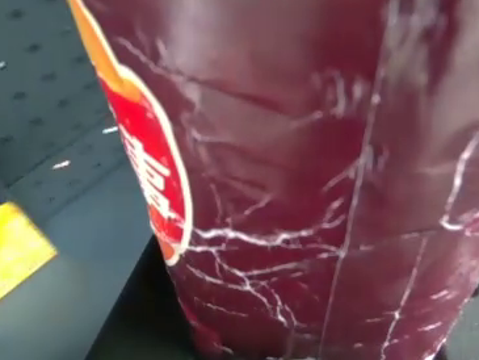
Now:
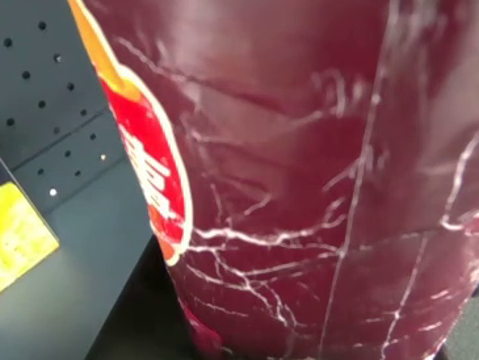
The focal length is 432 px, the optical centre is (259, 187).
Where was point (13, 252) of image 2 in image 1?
[11, 263]
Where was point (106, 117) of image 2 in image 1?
[102, 127]
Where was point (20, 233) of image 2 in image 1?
[17, 246]
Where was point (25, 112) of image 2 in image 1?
[20, 130]
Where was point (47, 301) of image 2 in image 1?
[45, 308]
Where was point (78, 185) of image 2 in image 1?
[75, 193]
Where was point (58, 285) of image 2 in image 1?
[56, 293]
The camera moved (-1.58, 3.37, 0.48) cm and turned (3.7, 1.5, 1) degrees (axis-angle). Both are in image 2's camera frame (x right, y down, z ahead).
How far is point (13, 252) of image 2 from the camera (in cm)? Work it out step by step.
In image 1: (11, 263)
Lens distortion: small
Without the rotation = (11, 263) rotated by (-3.7, -1.5, -1) degrees = (-6, 298)
Disparity in y = 298 - 252 = 46 px
Pixels from centre = 298 - 187 = 111 px
Depth = (focal length · move down - pixels from centre · move ahead) / disparity = (432 · 3.37 - 111 · 0.48) / 46 = (1455.84 - 53.28) / 46 = 1402.56 / 46 = 30.5 cm
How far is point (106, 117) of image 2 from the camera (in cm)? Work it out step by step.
In image 1: (102, 127)
Lens distortion: small
Without the rotation = (102, 127) rotated by (-3.7, -1.5, -1) degrees = (89, 158)
Disparity in y = 158 - 117 = 41 px
Pixels from centre = 158 - 187 = -29 px
Depth = (focal length · move down - pixels from centre · move ahead) / disparity = (432 · 3.37 - (-29) · 0.48) / 41 = (1455.84 - (-13.92)) / 41 = 1469.76 / 41 = 35.8 cm
